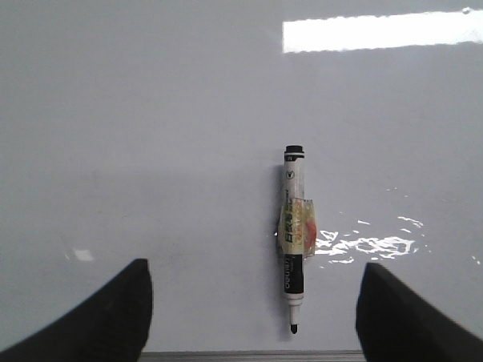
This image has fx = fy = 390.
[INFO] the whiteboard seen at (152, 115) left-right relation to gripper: left
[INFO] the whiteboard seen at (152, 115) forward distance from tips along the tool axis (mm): 226
